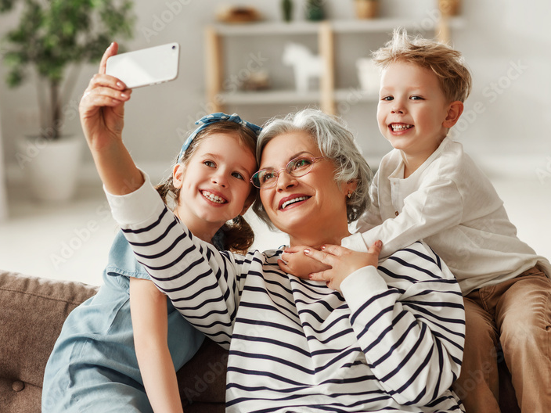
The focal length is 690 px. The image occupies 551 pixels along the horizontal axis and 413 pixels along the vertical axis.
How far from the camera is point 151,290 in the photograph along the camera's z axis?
1.21 meters

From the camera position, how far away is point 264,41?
5816mm

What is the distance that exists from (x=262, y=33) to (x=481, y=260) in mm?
4502

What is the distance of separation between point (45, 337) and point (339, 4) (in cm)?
483

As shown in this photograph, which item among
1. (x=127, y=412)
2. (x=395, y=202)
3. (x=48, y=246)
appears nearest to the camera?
(x=127, y=412)

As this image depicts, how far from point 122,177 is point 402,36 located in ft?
3.01

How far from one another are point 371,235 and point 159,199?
49cm

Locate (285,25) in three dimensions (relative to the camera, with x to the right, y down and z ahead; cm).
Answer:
(8, -145, 551)

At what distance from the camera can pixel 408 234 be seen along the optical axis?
141 centimetres

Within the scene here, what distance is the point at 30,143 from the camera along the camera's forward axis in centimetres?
510

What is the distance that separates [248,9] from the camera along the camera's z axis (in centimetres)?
551

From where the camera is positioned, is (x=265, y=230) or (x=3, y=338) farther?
(x=265, y=230)

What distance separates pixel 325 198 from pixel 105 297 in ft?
1.53

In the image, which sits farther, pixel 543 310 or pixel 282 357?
pixel 543 310

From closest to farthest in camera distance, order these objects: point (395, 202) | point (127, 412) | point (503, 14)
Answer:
1. point (127, 412)
2. point (395, 202)
3. point (503, 14)

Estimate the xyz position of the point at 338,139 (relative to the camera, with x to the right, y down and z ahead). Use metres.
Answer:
(0.13, -0.13, 1.38)

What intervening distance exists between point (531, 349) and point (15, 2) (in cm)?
526

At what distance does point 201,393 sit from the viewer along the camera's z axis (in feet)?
4.55

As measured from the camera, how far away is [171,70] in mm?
918

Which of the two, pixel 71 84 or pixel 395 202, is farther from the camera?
pixel 71 84

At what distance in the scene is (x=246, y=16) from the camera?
5.53 m

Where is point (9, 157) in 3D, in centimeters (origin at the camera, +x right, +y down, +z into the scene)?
(-226, -41, 581)

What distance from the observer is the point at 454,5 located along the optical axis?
546 cm
